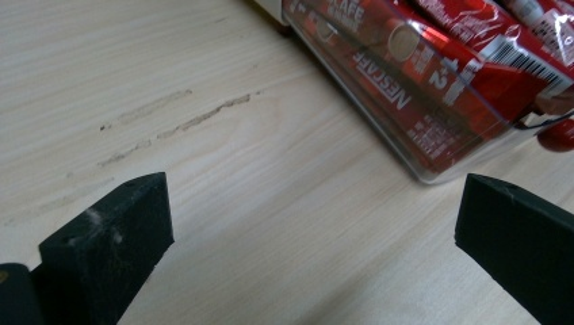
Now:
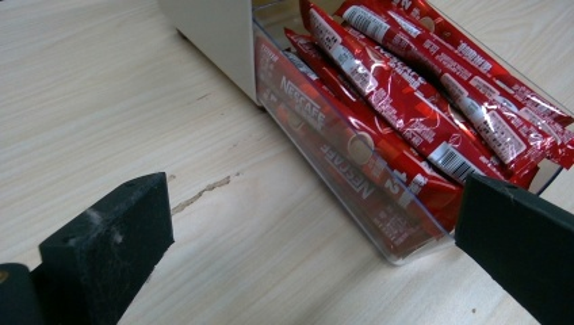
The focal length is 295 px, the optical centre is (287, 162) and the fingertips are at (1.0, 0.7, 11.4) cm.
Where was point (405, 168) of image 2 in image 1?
[456, 55]
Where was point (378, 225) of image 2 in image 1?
[413, 138]
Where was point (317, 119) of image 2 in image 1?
[354, 17]
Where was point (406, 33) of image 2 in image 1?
out of view
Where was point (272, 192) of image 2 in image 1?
[296, 112]
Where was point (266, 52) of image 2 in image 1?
out of view
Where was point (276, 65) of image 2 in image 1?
out of view
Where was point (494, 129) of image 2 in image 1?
[553, 29]
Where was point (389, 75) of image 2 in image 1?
out of view
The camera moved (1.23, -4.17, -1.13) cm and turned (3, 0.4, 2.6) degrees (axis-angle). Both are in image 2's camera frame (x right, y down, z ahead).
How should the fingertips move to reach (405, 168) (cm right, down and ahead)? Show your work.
Same point in image 1: (456, 55)
Lens distortion: small
Without the rotation = (456, 55) rotated by (-3, -0.4, -2.6) degrees = (446, 65)
Parallax in y = 65 - 168 = -103 px
Pixels from centre = 65 - 162 = -97 px
Depth = (focal length * move down - pixels from centre * move ahead) / parallax = (295 * (-4.17) - (-97) * (-1.13)) / (-103) = (-1230.15 - 109.61) / (-103) = -1339.76 / (-103) = 13.0 cm
Right of the camera = (x - centre x) * depth / focal length = (405 - 287) * 13.0 / 295 = 5.2 cm
Down from the camera = (y - centre y) * depth / focal length = (168 - 162) * 13.0 / 295 = 0.3 cm
Offset = (right, down, depth) - fingertips = (5.2, 0.3, 13.0) - (1.0, 0.7, 11.4) = (4.2, -0.4, 1.6) cm
If I closed now, would that point be between the fingertips? no
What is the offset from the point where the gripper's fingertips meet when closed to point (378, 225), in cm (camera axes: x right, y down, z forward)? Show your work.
Same point in image 1: (413, 138)
Lens distortion: small
Without the rotation = (413, 138) rotated by (-3, -0.4, -2.6) degrees = (409, 148)
Parallax in y = 148 - 225 = -77 px
Pixels from centre = 148 - 162 = -14 px
Depth = (focal length * move down - pixels from centre * move ahead) / parallax = (295 * (-4.17) - (-14) * (-1.13)) / (-77) = (-1230.15 - 15.82) / (-77) = -1245.97 / (-77) = 16.2 cm
Right of the camera = (x - centre x) * depth / focal length = (378 - 287) * 16.2 / 295 = 5.0 cm
Down from the camera = (y - centre y) * depth / focal length = (225 - 162) * 16.2 / 295 = 3.5 cm
Offset = (right, down, depth) - fingertips = (5.0, 3.5, 16.2) - (1.0, 0.7, 11.4) = (4.0, 2.8, 4.8) cm
If I closed now, would that point be between the fingertips? no
